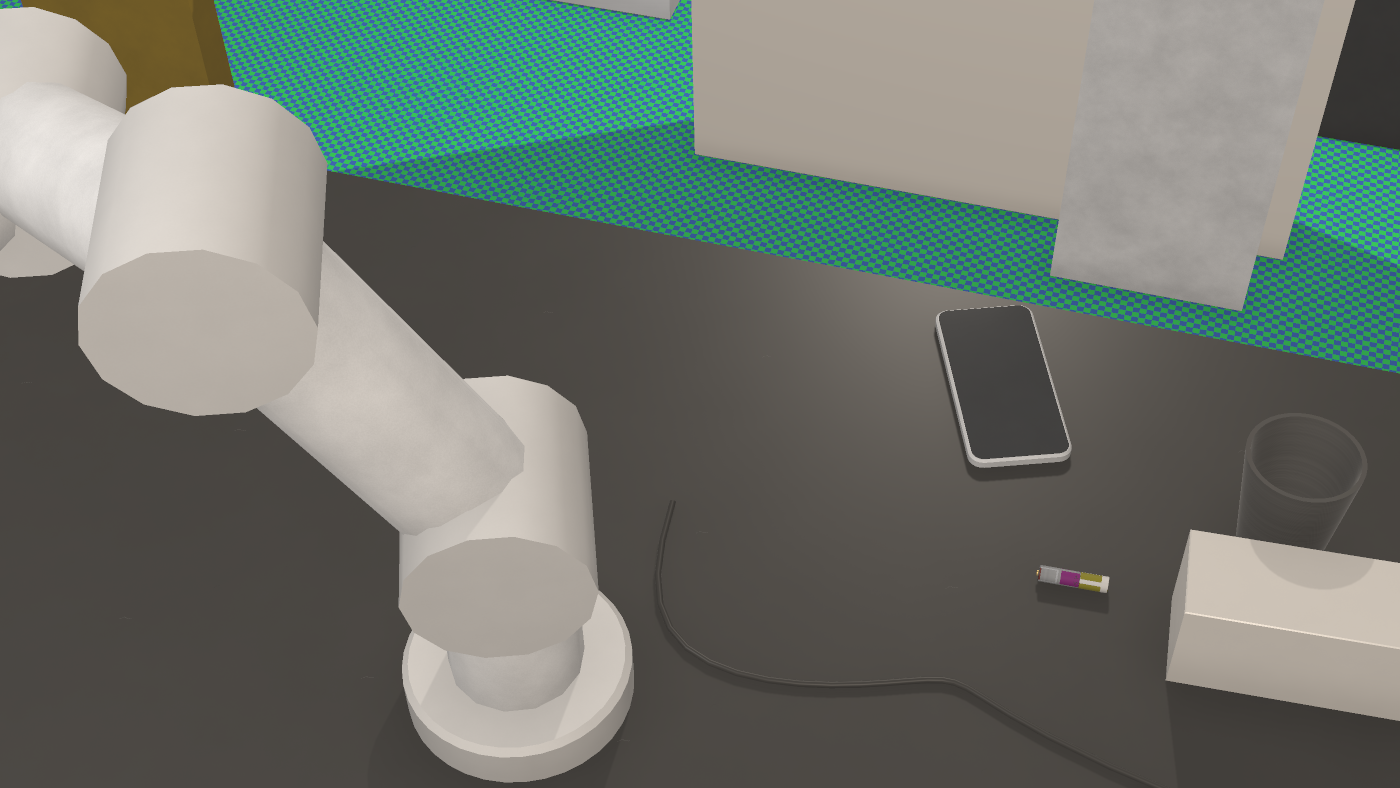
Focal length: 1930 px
depth at the battery at (1073, 578) - 1.22 m.
lens-to-cup at (1301, 471) distance - 1.22 m.
direct distance the cup at (1301, 471)–the spot at (1208, 455) - 0.09 m.
camera depth of the phone at (1002, 387) - 1.34 m.
the spot at (310, 477) depth estimate - 1.30 m.
